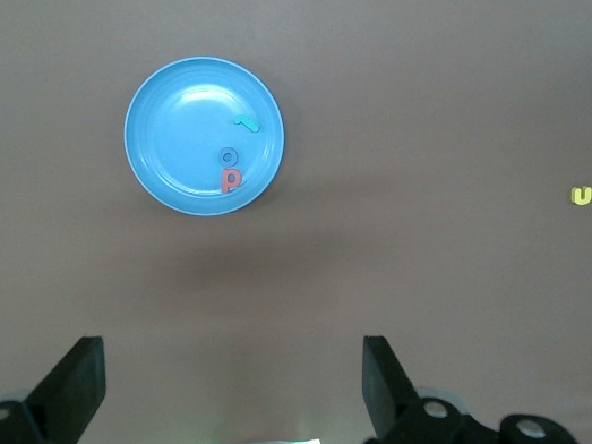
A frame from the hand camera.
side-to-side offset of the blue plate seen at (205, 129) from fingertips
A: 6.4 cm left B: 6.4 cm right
A

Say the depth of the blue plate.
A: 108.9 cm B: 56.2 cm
B

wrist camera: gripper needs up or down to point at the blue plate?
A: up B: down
A

